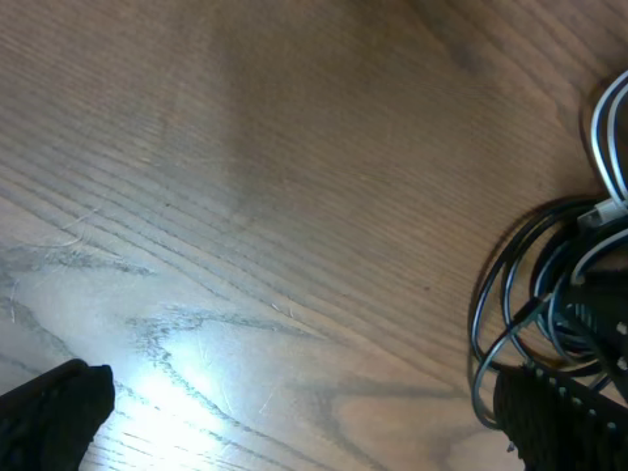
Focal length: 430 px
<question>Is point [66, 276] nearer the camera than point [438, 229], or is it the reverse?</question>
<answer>point [66, 276]</answer>
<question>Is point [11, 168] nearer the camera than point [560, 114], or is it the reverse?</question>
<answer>point [11, 168]</answer>
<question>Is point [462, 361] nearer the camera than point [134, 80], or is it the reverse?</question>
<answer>point [134, 80]</answer>
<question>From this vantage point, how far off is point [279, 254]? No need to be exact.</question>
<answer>25 centimeters</answer>
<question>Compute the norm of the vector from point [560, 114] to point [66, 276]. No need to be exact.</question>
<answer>31 centimeters</answer>
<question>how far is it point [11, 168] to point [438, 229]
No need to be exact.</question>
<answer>24 centimeters</answer>
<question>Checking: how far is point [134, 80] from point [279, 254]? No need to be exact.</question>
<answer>12 centimeters</answer>
